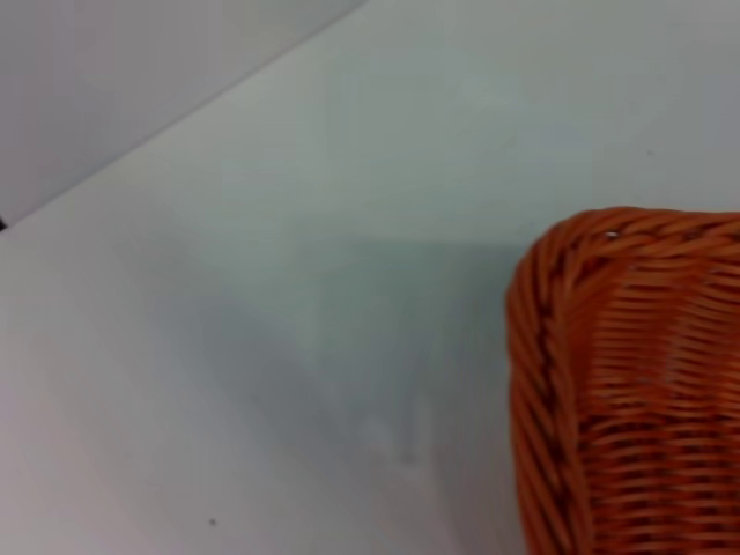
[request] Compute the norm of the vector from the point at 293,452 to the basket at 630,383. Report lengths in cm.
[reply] roughly 13.1 centimetres
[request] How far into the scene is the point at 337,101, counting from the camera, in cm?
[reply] roughly 33.3 centimetres
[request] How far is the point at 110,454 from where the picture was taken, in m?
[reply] roughly 0.256 metres
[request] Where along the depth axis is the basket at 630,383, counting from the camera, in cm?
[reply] roughly 27.1 centimetres
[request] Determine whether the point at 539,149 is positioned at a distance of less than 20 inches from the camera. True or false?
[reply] true
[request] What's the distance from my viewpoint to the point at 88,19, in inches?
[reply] roughly 9.4 inches
